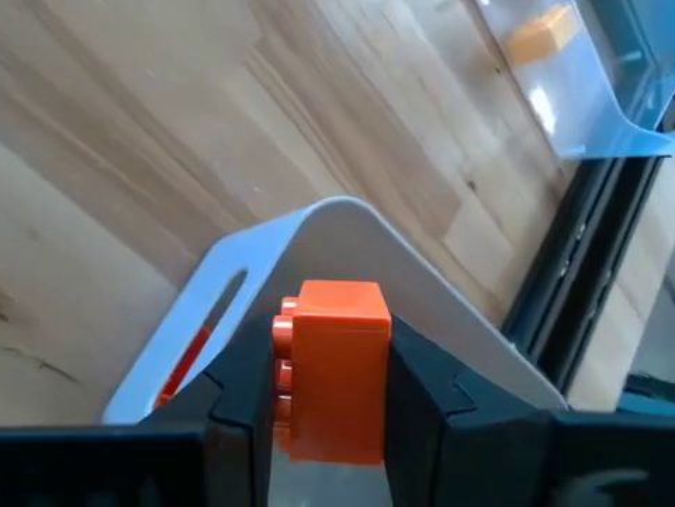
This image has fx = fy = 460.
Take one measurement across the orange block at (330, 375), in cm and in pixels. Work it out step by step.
True span ≈ 3.8 cm
Endpoints: (328, 461), (334, 282)
Span in pixels = sqrt((334 - 328)^2 + (461 - 282)^2) = 179 px
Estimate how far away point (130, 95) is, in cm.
19.9
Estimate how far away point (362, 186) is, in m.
0.264
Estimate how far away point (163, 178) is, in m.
0.207
